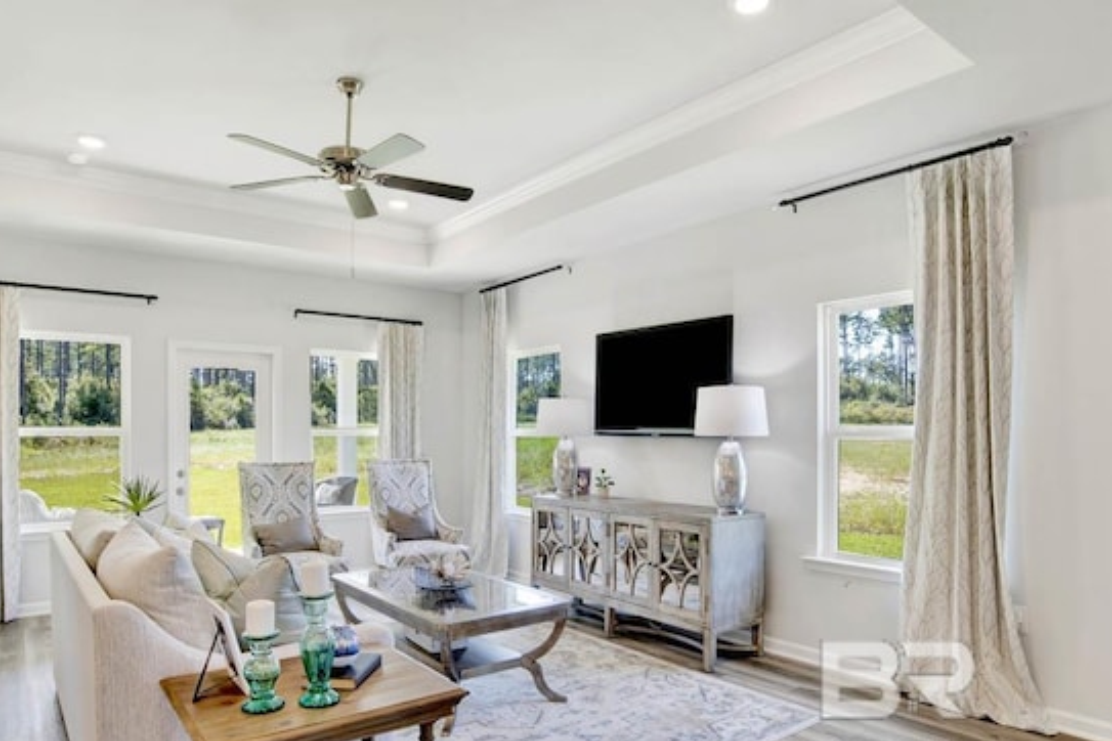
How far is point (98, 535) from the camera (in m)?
3.189
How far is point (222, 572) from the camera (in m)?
2.732
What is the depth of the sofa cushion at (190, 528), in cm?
410.9
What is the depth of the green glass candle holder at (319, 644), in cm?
195.2
